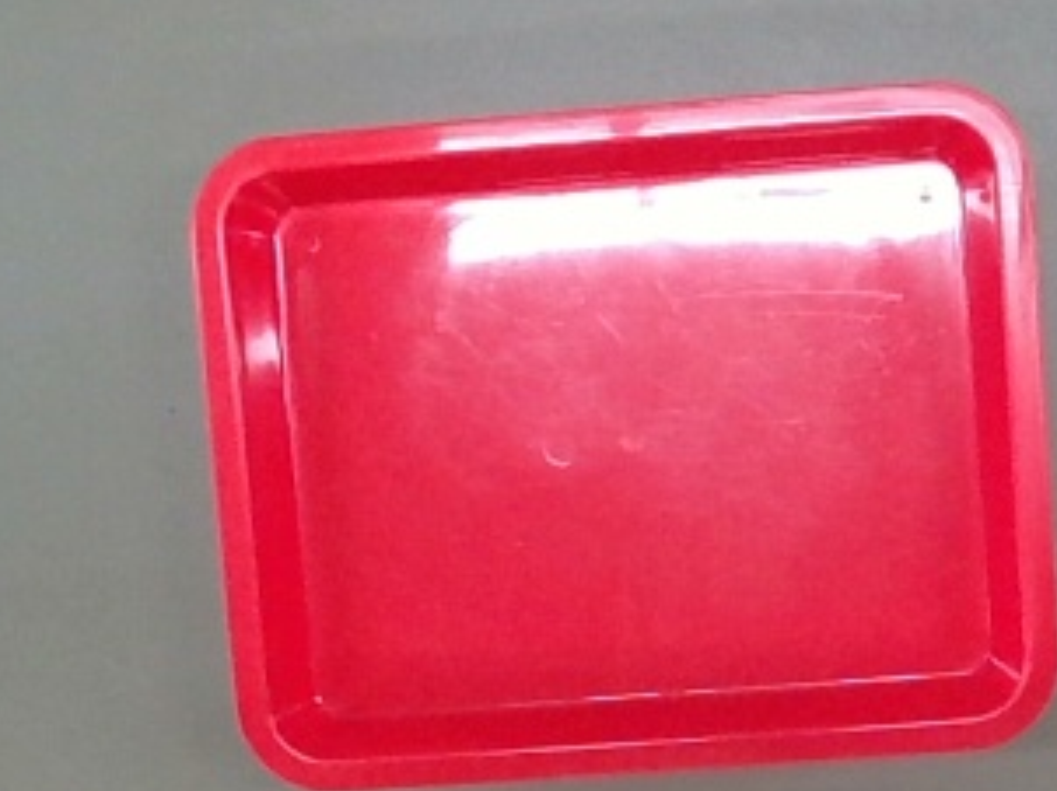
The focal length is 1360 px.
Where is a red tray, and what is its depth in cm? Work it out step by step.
Pixel: (631, 418)
Opposite edges: (220, 472), (1044, 408)
Size in the image = √((1044 - 220)² + (472 - 408)²) = 826 px
Real size ≈ 32.8 cm
Distance = focal length × real size / size in the image = 1360 × 32.8 / 826 = 54.0 cm
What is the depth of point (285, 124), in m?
0.561
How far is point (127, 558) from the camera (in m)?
0.573
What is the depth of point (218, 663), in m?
0.575
